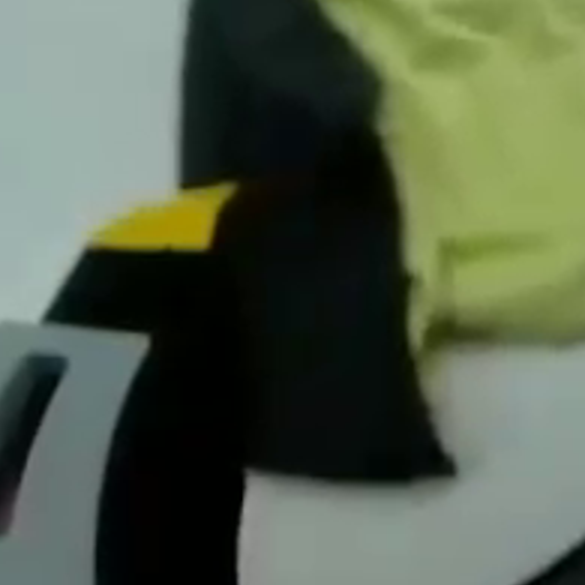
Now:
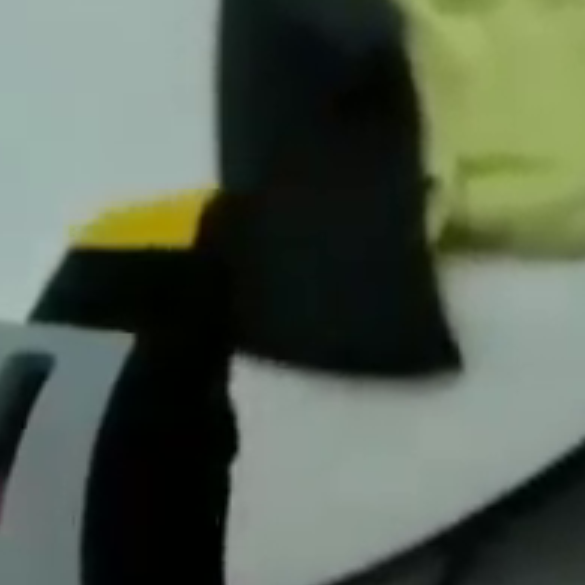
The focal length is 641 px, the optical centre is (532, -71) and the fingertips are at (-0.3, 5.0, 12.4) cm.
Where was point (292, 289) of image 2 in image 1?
[270, 388]
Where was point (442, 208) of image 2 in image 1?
[425, 306]
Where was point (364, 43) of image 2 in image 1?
[334, 110]
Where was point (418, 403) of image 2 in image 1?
[410, 508]
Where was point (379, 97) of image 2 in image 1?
[352, 176]
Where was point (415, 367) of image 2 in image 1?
[404, 474]
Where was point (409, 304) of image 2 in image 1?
[395, 409]
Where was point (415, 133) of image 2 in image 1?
[393, 218]
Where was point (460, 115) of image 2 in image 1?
[441, 192]
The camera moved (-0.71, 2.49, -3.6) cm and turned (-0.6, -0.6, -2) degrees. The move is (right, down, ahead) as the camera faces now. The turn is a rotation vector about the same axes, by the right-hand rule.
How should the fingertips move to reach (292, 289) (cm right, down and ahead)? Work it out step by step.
In image 1: (270, 388)
Lens distortion: too large to triangulate
Depth by eye ≈ 22.4 cm
Right of the camera ≈ -10.1 cm
Down from the camera ≈ 15.1 cm
Offset = (right, down, depth) − fingertips = (-10.1, 15.1, 22.4) − (-0.3, 5.0, 12.4) = (-9.8, 10.1, 10.0) cm
Is that point where the fingertips would close? no
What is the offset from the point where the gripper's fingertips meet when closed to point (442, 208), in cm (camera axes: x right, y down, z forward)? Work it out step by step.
In image 1: (425, 306)
Lens distortion: too large to triangulate
Depth by eye ≈ 26.0 cm
Right of the camera ≈ -4.0 cm
Down from the camera ≈ 12.3 cm
Offset = (right, down, depth) − fingertips = (-4.0, 12.3, 26.0) − (-0.3, 5.0, 12.4) = (-3.7, 7.3, 13.6) cm
Is that point where the fingertips would close? no
